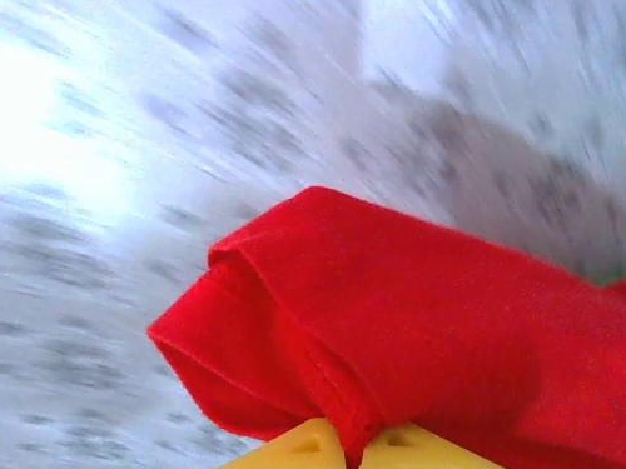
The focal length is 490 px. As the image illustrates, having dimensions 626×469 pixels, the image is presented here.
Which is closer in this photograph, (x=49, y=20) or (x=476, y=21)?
(x=49, y=20)

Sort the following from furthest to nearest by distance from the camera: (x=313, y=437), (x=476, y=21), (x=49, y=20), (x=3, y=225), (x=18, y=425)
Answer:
(x=18, y=425), (x=3, y=225), (x=476, y=21), (x=49, y=20), (x=313, y=437)

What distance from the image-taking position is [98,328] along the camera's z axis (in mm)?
275

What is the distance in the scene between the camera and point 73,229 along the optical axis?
234 millimetres

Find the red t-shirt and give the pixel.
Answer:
(482, 334)

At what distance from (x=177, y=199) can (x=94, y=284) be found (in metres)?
0.068

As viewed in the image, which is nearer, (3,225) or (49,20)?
(49,20)

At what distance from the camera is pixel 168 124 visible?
210 millimetres

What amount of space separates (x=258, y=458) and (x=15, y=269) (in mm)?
215

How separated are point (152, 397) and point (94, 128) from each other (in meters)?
0.190

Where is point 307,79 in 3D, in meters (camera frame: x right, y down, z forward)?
(-0.002, -0.064, 0.207)

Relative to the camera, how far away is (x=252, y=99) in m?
0.209

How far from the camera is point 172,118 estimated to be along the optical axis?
208mm

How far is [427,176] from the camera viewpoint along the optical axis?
0.249m

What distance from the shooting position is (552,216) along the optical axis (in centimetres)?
28.2

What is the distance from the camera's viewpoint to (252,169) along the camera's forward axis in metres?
0.229

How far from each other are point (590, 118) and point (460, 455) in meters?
0.228

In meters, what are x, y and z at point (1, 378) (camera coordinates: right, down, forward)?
(-0.178, 0.083, 0.287)
